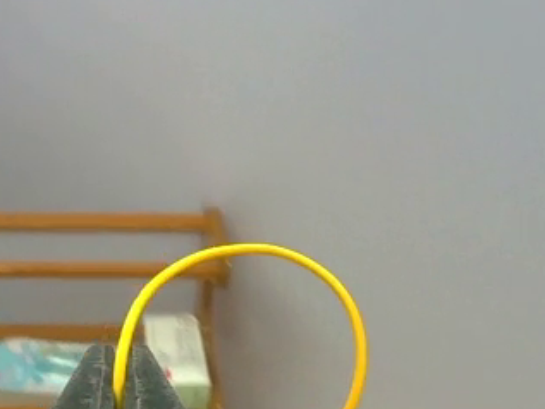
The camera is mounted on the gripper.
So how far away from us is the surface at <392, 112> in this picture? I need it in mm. 632
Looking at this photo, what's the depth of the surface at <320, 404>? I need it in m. 0.779
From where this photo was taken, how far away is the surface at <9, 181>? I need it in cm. 88.6
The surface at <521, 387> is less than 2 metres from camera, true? yep
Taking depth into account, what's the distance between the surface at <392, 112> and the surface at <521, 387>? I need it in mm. 258
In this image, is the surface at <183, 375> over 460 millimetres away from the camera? yep
